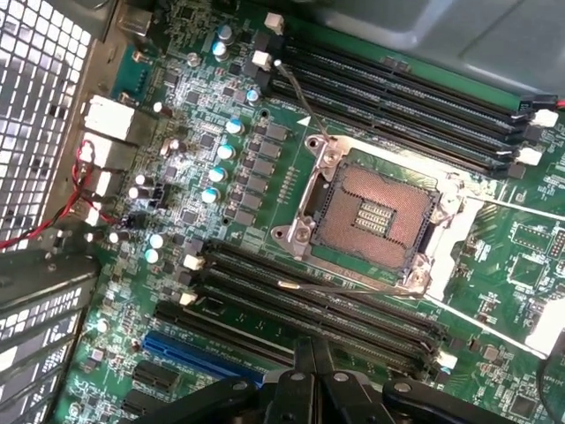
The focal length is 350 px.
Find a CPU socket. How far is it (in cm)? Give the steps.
Location: (377, 221)
Edges: (305, 190), (454, 244)
Size in the image = √((454 - 305)² + (244 - 190)²) = 158 px
Physical size ≈ 8.7 cm
Depth = focal length × physical size / size in the image = 350 × 8.7 / 158 = 19.3 cm
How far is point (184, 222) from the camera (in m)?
0.209
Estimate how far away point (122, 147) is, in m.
0.192
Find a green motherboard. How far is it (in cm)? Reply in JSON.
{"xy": [508, 271], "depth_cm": 19.8}
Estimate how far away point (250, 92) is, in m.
0.193
